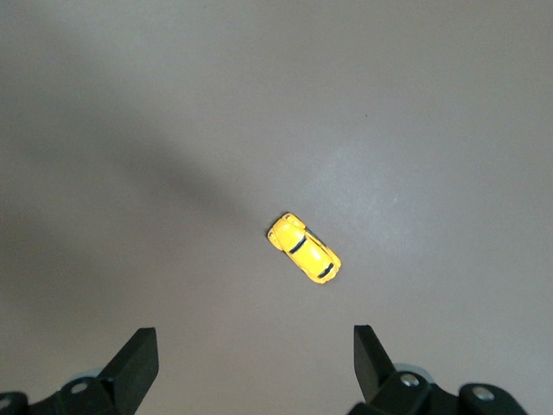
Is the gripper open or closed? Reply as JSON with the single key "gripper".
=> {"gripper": "open"}
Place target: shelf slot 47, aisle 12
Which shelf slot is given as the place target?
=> The place target is shelf slot 47.
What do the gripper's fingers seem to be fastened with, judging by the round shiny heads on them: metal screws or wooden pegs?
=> They seem to be fastened with metal screws.
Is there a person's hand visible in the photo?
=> No, there is no hand visible in the photo.
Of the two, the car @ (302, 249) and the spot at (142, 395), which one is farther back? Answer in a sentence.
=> The car @ (302, 249) is more distant.
